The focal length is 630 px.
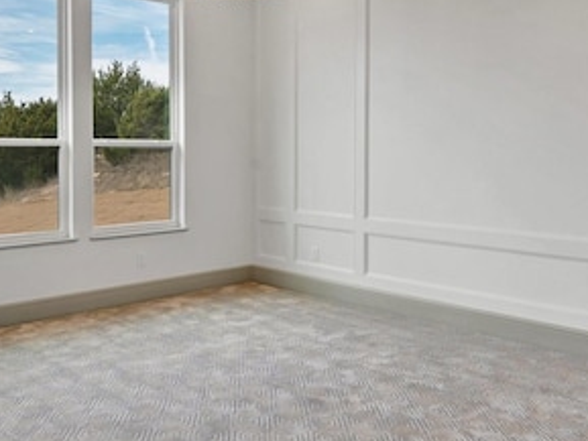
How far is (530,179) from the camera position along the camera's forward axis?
4.45m

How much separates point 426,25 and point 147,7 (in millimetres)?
2489

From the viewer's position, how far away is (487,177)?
184 inches

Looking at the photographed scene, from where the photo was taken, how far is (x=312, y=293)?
5.92 meters

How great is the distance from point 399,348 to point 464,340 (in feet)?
1.74

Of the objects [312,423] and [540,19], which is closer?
[312,423]

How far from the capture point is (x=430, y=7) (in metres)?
4.85

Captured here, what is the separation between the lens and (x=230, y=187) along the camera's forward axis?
6.21 meters

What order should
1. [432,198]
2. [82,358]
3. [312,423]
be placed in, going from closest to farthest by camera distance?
[312,423]
[82,358]
[432,198]

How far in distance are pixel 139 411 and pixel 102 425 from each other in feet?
0.74

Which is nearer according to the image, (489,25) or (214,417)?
(214,417)

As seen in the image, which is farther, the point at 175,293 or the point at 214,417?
the point at 175,293

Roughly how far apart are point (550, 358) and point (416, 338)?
0.87 m

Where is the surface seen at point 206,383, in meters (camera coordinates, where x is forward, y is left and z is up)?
(3.71, 0.51, -0.92)

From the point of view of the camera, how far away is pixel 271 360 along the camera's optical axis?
4.12 meters

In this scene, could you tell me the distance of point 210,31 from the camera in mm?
5893

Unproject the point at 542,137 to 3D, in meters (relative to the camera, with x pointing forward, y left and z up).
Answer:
(4.36, -1.68, 0.58)

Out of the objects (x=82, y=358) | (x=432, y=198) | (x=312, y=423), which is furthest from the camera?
(x=432, y=198)

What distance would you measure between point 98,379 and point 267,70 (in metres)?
3.51

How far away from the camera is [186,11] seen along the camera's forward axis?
5.69m

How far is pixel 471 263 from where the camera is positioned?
15.8ft

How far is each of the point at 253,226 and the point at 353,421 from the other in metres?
3.41

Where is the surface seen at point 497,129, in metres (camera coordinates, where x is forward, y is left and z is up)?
(4.58, -1.45, 0.67)
